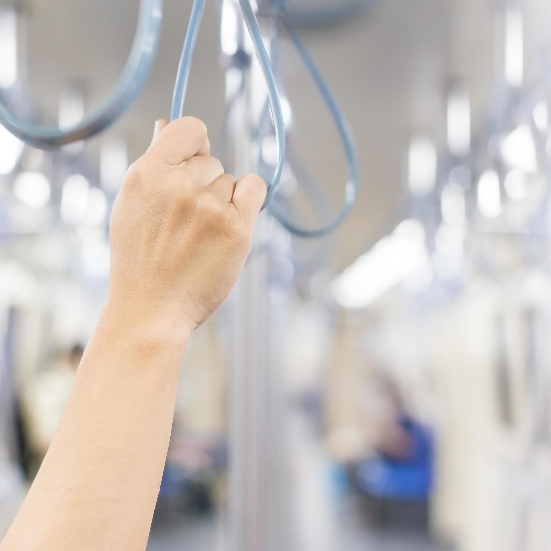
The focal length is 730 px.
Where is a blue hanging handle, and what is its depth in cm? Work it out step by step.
Pixel: (343, 140)
Edges: (284, 17), (330, 232)
Size in the image = sqrt((330 - 284)^2 + (232 - 17)^2) = 220 px
Physical size: about 19.0 cm
Depth = focal length * physical size / size in the image = 730 * 19.0 / 220 = 63.0 cm
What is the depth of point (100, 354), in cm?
45.6
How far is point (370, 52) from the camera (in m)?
0.788
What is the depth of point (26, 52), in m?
0.779
